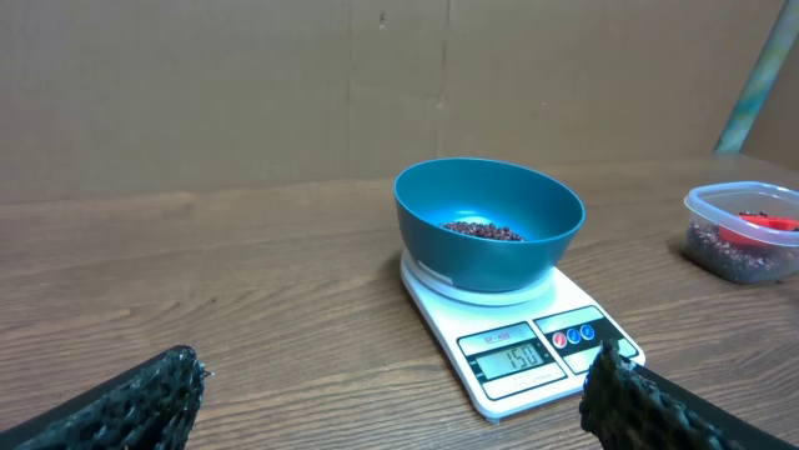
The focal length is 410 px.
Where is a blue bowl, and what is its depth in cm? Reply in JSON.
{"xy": [467, 189], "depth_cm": 44.0}
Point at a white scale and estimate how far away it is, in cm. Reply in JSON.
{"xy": [519, 336], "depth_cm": 32.4}
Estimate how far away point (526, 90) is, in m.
0.668
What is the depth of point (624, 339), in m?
0.334
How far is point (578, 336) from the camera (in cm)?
33.2
